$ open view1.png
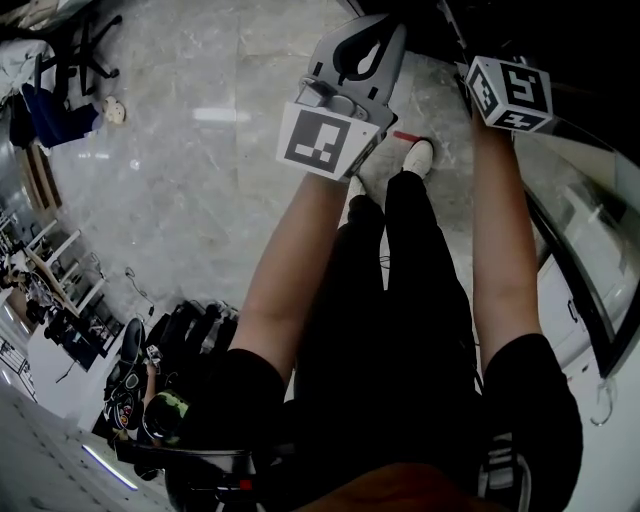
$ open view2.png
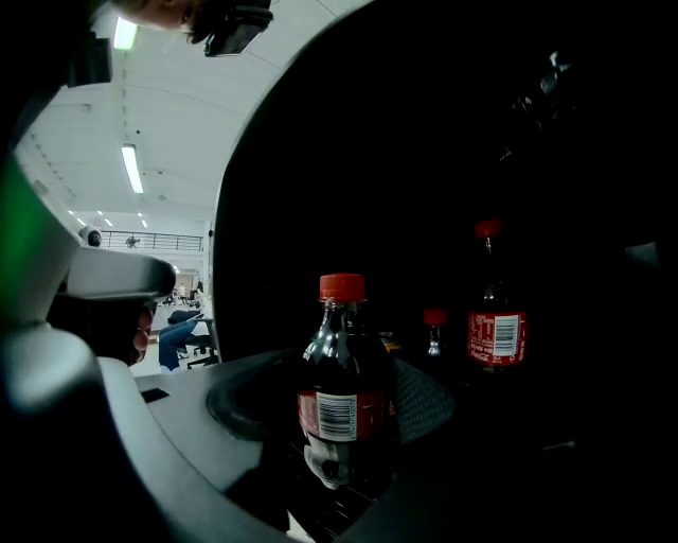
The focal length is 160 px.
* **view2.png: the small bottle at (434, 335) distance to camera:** 16.6cm
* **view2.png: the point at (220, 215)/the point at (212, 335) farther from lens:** the point at (212, 335)
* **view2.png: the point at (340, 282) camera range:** 9.7cm
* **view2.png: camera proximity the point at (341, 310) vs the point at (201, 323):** the point at (341, 310)
